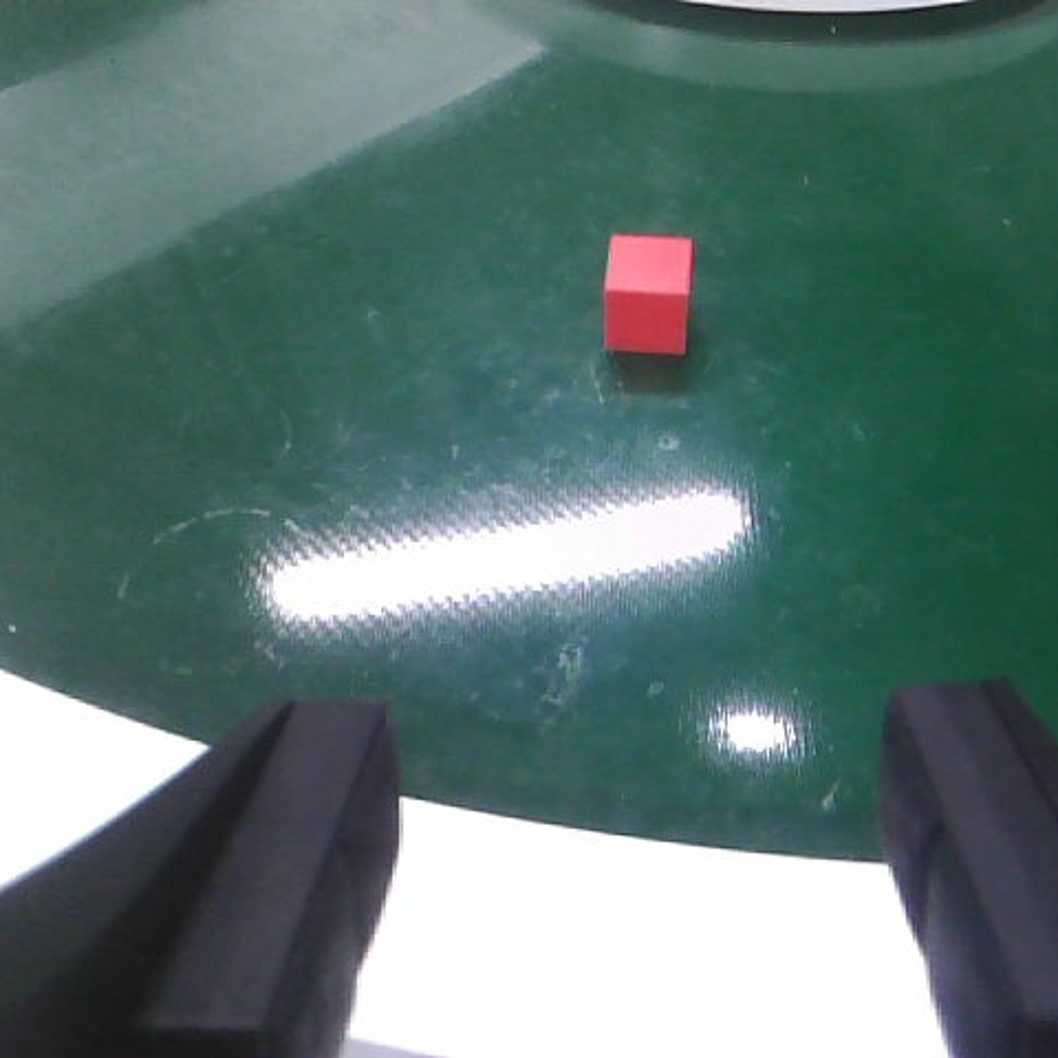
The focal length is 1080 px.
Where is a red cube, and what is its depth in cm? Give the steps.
Location: (649, 294)
Opposite edges: (645, 352), (650, 234)
Size in pixels = sqrt((650 - 645)**2 + (352 - 234)**2) = 118 px
True size ~ 5.0 cm
Depth = focal length * true size / size in pixels = 1080 * 5.0 / 118 = 45.8 cm
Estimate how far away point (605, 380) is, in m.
0.452
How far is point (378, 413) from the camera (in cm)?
43.9
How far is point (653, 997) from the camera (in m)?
0.271
